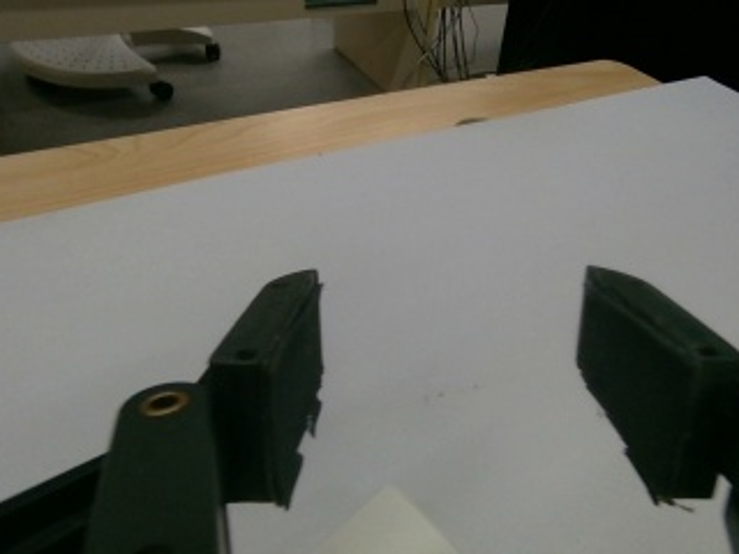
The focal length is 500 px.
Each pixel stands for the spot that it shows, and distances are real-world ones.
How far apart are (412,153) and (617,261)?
0.139m

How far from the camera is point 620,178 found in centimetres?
31.4

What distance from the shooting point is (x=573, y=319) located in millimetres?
225

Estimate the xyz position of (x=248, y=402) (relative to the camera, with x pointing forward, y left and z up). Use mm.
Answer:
(74, 17, -18)

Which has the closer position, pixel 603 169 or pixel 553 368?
pixel 553 368

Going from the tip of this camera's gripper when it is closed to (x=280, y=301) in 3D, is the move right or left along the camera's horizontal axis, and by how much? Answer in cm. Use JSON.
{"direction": "left", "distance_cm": 3.3}

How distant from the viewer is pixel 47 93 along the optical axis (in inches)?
62.05

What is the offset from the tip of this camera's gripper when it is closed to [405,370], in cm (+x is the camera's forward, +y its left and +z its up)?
(8.8, 0.2, -3.0)

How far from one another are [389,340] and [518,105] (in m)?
0.297

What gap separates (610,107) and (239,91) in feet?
4.965

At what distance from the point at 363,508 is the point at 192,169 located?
0.250 metres

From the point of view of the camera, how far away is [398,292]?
23.1cm

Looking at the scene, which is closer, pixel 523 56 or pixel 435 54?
pixel 523 56

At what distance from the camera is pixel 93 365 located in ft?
0.639

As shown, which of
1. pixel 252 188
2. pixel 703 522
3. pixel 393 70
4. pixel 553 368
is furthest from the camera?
pixel 393 70

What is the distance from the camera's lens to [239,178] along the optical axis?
0.285m

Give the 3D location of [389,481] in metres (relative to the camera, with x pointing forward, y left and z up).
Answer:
(0.169, -0.007, -0.069)

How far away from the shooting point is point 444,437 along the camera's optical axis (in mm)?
181

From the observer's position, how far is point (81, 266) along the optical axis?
0.755 ft

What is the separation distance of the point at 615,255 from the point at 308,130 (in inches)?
8.86

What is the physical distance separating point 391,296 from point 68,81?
164.8 centimetres

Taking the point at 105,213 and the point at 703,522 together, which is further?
the point at 105,213

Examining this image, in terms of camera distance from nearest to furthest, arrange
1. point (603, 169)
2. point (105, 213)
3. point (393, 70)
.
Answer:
point (105, 213) < point (603, 169) < point (393, 70)

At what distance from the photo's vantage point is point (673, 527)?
162mm

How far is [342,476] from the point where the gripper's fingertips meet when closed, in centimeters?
8.6

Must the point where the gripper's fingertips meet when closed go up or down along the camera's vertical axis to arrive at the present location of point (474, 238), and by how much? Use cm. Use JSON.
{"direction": "up", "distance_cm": 2.8}

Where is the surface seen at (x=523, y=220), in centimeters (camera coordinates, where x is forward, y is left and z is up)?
(27.6, -8.6, 3.2)
